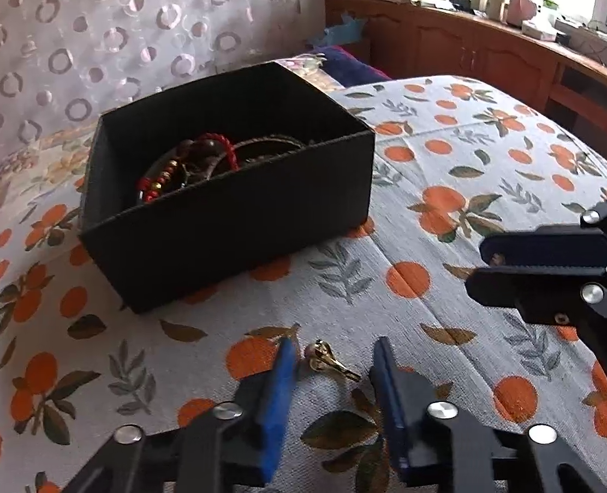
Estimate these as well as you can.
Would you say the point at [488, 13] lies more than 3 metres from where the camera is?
No.

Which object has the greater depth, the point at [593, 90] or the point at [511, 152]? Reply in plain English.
The point at [593, 90], it's more distant.

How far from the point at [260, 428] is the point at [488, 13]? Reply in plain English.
I get 1.832 metres.

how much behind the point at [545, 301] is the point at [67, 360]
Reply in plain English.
Looks like 0.046 metres.

